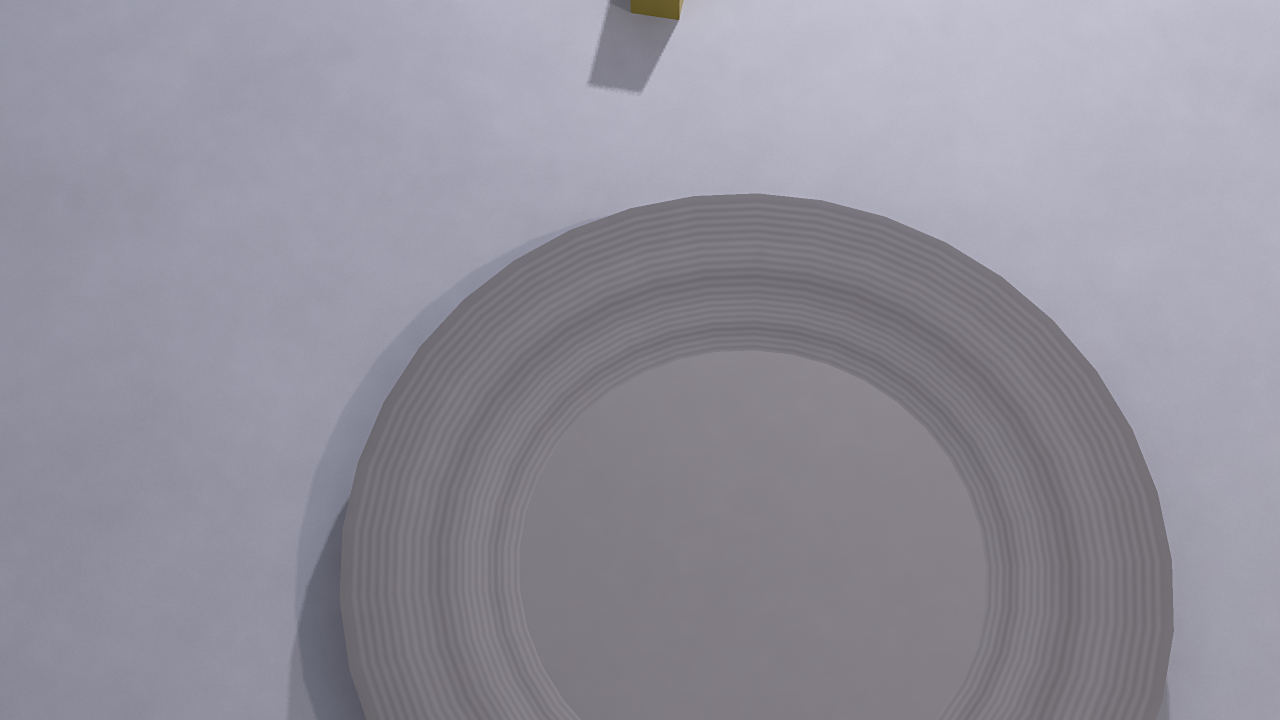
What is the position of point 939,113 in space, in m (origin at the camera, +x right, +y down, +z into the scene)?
(0.113, -0.093, 0.572)

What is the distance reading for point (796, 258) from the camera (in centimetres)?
52.9

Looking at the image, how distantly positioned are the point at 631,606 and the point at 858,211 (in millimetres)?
161

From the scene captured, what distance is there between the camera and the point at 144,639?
484mm

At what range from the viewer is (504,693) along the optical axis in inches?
18.38

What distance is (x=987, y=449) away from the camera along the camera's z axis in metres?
0.50

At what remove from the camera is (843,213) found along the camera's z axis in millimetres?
532

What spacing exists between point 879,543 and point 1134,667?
0.09 metres

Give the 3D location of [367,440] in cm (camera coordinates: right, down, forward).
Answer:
(-8.9, 2.6, 49.5)

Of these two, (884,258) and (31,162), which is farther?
(31,162)

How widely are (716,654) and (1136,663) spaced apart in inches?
5.06

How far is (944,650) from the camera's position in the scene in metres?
0.48

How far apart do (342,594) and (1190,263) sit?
318 millimetres

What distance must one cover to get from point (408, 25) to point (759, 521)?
245 millimetres

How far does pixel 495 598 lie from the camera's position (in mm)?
482

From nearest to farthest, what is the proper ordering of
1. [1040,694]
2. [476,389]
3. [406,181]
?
1. [1040,694]
2. [476,389]
3. [406,181]

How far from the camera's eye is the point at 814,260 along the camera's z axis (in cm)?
52.9

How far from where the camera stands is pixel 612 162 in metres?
0.56

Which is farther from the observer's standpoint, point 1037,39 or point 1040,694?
point 1037,39

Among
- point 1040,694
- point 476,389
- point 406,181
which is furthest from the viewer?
point 406,181

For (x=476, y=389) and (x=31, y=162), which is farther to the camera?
(x=31, y=162)

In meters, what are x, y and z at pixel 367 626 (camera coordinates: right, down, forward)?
(-0.084, 0.083, 0.468)

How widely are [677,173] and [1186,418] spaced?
199 millimetres
